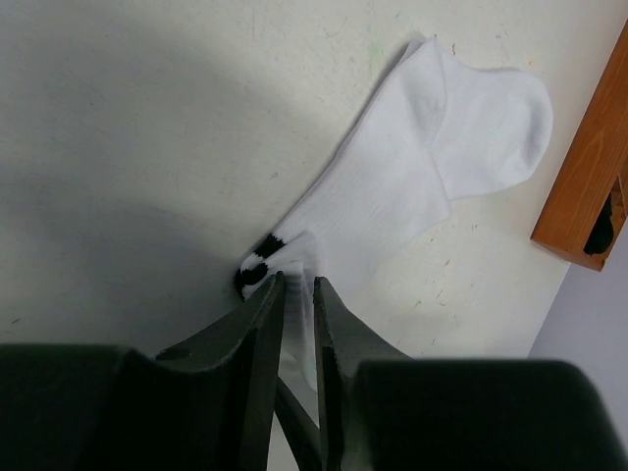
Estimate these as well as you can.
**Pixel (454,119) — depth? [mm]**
about 215 mm

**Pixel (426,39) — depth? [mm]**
about 179 mm

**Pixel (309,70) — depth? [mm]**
about 140 mm

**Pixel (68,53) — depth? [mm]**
about 91 mm

